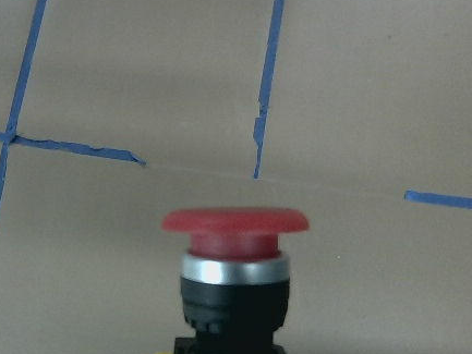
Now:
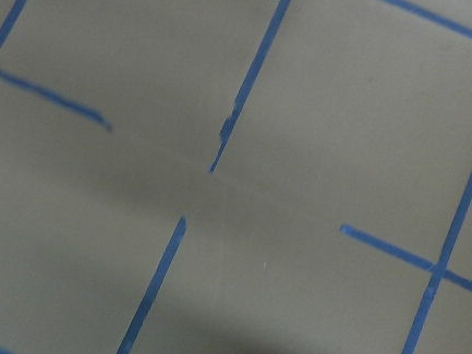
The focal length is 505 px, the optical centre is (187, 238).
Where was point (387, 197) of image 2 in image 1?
[444, 151]
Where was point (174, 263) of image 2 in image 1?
hidden
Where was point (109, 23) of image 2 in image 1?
[114, 62]
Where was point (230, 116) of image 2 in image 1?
[258, 115]
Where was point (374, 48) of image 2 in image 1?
[383, 6]
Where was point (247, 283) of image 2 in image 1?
[326, 278]
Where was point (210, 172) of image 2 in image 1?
[256, 178]
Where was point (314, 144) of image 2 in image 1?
[352, 119]
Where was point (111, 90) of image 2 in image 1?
[135, 127]
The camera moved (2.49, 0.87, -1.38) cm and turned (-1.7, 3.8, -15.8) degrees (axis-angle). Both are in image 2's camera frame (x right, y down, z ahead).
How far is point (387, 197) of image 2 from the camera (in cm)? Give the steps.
Match in image 1: (444, 151)
Lens distortion: small
With the camera's turn undone = (444, 151) rotated by (1.7, -3.8, 15.8) degrees = (420, 206)
Shift in x = 420 − 387 = 33 px
Pixels from centre = 420 − 187 = 233 px
Depth = (focal length × move right − pixels from centre × move ahead) ÷ shift = (505 × 2.49 − 233 × (-1.38)) ÷ 33 = (1257.45 − (-321.54)) ÷ 33 = 1578.99 ÷ 33 = 47.8 cm
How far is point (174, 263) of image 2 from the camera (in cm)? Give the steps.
Match in image 1: hidden, so can't triangulate
Depth ≈ 47.1 cm
